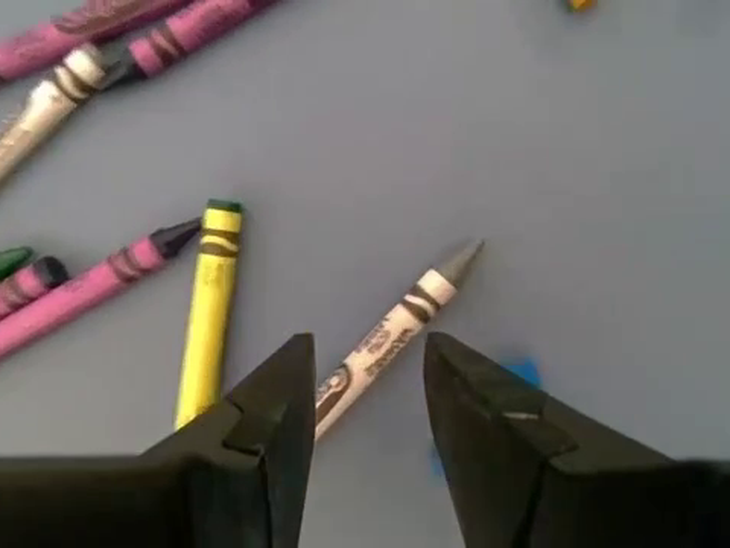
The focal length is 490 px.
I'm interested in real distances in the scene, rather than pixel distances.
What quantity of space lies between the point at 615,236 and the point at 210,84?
10.5 centimetres

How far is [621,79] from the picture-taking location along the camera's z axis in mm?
119

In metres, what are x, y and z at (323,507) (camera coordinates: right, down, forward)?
(-0.011, 0.060, 0.126)

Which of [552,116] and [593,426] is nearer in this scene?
[593,426]

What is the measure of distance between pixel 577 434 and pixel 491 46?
9.3cm

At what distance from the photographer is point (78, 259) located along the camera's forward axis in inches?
4.92

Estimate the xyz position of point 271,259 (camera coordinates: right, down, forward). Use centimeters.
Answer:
(-2.4, -0.4, 12.3)

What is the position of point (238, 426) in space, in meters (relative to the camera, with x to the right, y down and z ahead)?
(-0.016, 0.020, 0.063)

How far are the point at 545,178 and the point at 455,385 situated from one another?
0.189ft

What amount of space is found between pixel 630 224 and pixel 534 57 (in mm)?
45

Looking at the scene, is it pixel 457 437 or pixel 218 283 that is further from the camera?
pixel 218 283

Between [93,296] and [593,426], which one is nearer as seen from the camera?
[593,426]

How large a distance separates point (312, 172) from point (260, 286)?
3.1 centimetres

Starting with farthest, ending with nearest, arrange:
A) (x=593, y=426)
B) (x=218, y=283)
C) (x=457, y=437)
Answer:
(x=218, y=283) > (x=457, y=437) > (x=593, y=426)

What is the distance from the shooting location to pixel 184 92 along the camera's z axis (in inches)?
4.81

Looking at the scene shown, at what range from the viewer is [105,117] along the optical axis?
0.404ft

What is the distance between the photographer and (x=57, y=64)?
122mm

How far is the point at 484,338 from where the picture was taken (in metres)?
0.122

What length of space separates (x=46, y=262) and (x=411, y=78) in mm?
103

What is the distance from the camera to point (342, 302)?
123mm

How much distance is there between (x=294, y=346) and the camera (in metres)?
0.092

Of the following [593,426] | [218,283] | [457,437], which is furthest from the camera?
[218,283]

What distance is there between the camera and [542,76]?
0.393 ft
